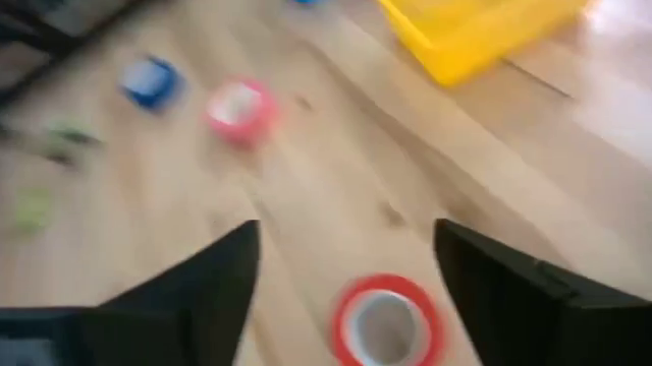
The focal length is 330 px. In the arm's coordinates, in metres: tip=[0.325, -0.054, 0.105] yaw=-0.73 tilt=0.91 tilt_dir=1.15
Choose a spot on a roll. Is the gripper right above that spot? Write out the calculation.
Roll: at (387, 325)
Where the gripper would land: (408, 294)
Offset right in the image: about -0.014 m
Offset up in the image: about -0.018 m
Image right, in the arm's axes = (cos(yaw), sin(yaw)) = (cos(-0.73), sin(-0.73)) = (0.745, -0.667)
Image up, in the arm's axes = (-sin(yaw), cos(yaw)) = (0.667, 0.745)
Move = offset right * image right + offset up * image up = -0.014 * (0.745, -0.667) + (-0.018) * (0.667, 0.745) = (-0.022, -0.004) m
New position = tip + move = (0.325, -0.054) + (-0.022, -0.004) = (0.303, -0.058) m
Distance to move = sqrt((-0.022)^2 + (-0.004)^2) = 0.022 m
Lined up (within 0.02 m)? 0.022 >= 0.02, so no
